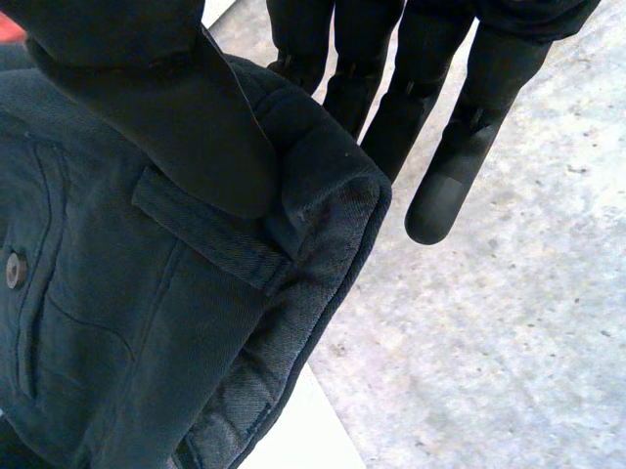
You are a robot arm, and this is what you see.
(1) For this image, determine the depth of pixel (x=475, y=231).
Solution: 64.8 cm.
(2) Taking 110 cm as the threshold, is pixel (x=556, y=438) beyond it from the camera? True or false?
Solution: False.
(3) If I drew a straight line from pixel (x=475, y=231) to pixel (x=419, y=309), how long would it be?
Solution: 16.4 cm.
